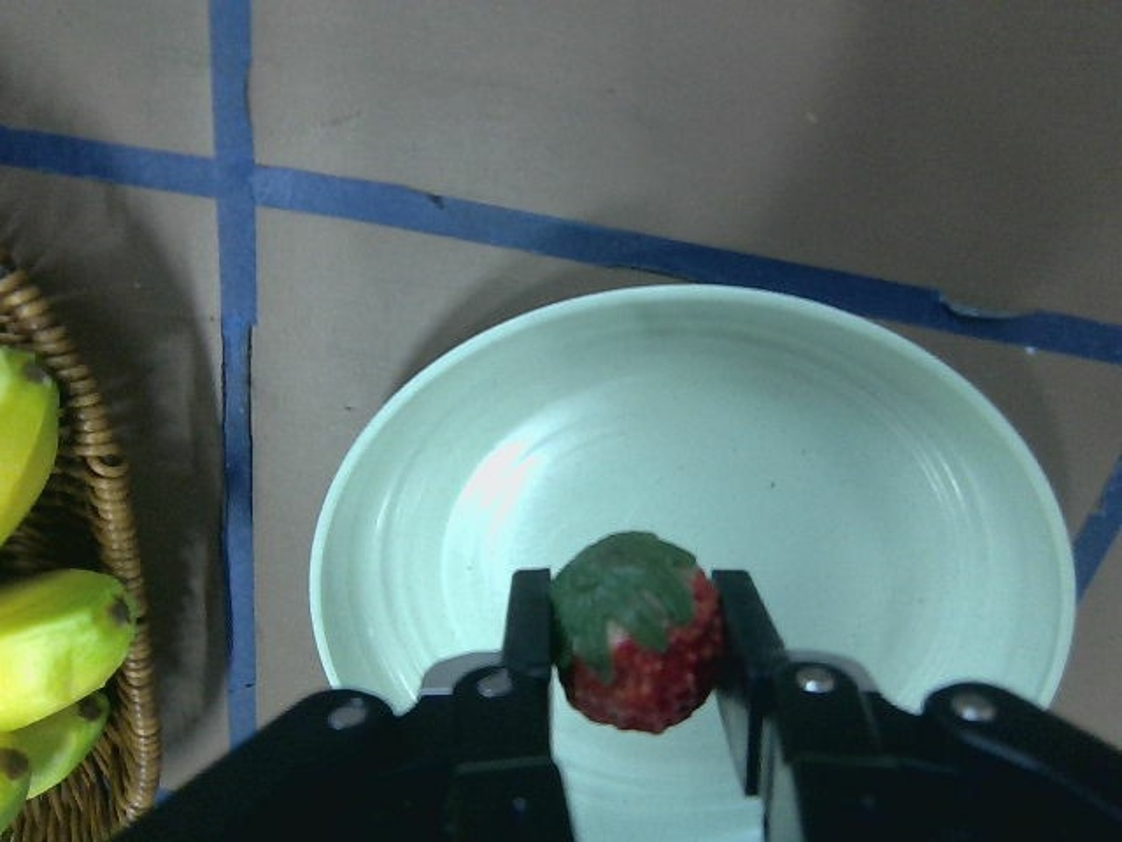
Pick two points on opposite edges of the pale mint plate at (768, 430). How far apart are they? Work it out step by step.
Actual size ≈ 17.2 cm
Edge pixels: (326, 498), (1052, 496)
Apparent size = √((1052 − 326)² + (498 − 496)²) = 726 px
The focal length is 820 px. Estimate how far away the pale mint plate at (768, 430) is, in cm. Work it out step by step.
Depth = focal length × actual size / apparent size = 820 × 17.2 / 726 = 19.4 cm
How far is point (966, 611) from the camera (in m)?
0.220
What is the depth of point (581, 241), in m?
0.199
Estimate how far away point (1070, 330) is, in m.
0.198
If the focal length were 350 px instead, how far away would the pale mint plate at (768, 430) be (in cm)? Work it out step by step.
Depth = focal length × actual size / apparent size = 350 × 17.2 / 726 = 8.3 cm
